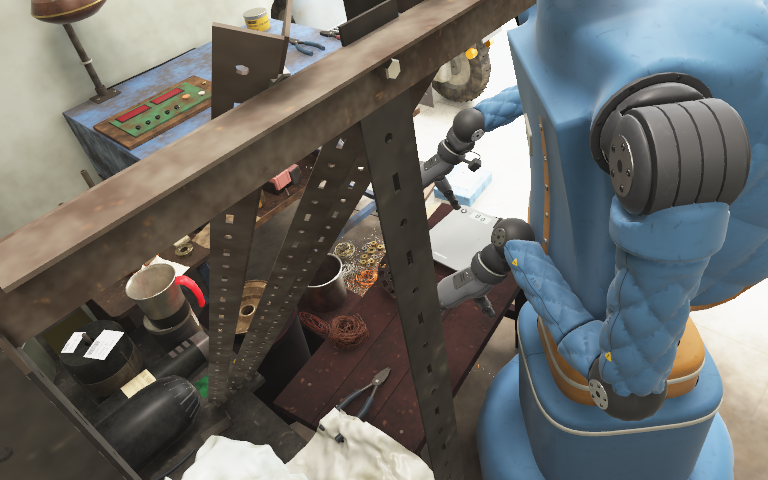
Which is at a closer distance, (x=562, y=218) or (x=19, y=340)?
(x=19, y=340)

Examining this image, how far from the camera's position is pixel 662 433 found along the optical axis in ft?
3.40

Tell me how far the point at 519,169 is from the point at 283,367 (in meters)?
1.40

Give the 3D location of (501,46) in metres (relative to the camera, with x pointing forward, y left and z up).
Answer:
(3.358, -0.694, 1.143)

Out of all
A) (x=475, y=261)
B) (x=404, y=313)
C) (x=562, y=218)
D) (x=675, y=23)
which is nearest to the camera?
(x=404, y=313)

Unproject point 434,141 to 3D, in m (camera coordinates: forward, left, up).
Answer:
(2.693, -0.239, 0.467)

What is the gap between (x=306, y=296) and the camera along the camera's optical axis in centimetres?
171.2

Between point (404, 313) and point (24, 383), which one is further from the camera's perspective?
point (404, 313)

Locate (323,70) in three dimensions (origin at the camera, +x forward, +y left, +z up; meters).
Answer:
(0.262, 0.028, 0.078)

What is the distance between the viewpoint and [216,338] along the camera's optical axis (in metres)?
0.71

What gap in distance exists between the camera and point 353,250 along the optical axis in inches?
86.13

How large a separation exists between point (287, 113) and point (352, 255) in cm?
194.6

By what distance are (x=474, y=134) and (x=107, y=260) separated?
40.29 inches

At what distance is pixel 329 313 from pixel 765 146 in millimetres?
1306

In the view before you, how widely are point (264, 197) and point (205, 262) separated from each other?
0.840 feet

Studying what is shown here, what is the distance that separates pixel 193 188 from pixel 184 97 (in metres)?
1.48

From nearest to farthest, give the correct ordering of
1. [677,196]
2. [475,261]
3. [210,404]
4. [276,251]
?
[677,196]
[475,261]
[210,404]
[276,251]

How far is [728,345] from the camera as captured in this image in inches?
64.12

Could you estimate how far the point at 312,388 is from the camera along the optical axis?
1.24 m

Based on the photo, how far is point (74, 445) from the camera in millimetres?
226

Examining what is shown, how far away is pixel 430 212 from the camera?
2218mm

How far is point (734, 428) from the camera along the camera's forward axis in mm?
1448

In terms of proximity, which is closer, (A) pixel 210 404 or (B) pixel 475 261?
(B) pixel 475 261
